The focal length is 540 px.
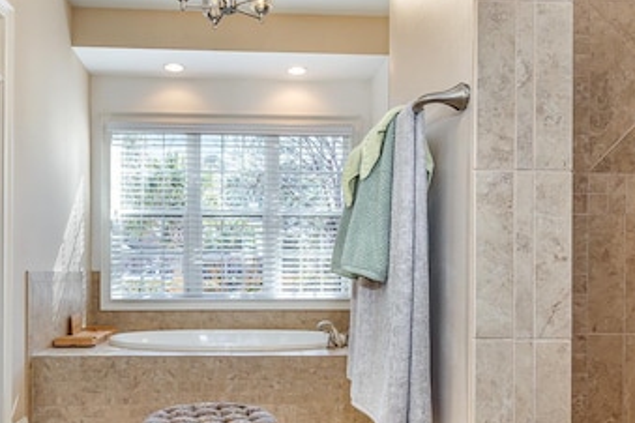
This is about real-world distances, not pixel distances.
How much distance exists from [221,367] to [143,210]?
1.83 m

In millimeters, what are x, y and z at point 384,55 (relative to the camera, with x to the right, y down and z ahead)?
(472, -1120, 4238)

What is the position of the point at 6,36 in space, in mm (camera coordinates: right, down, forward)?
(-1587, -880, 2731)

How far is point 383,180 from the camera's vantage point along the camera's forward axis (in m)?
1.23

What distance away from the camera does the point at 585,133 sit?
6.19 ft

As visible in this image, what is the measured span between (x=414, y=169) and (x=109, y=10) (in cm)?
347

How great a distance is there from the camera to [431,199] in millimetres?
1280

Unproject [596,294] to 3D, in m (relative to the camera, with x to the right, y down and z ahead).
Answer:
(0.90, 0.28, 1.84)

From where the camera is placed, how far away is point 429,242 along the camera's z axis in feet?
4.12

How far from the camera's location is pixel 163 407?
298 cm

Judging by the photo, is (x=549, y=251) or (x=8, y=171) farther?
(x=8, y=171)

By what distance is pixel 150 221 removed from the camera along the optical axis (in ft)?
14.3

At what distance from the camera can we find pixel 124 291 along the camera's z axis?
4237mm

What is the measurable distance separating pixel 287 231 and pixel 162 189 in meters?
1.09

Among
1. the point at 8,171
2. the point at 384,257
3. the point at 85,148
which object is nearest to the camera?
the point at 384,257

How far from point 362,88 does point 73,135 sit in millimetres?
2350

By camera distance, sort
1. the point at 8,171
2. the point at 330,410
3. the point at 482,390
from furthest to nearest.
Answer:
the point at 330,410
the point at 8,171
the point at 482,390

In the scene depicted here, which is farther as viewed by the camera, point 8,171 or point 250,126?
point 250,126

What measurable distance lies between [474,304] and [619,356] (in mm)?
1150

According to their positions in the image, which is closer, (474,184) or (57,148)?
(474,184)

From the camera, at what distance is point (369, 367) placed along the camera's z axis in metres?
1.29

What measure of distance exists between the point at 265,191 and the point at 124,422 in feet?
7.29

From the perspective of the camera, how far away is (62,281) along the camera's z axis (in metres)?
3.49
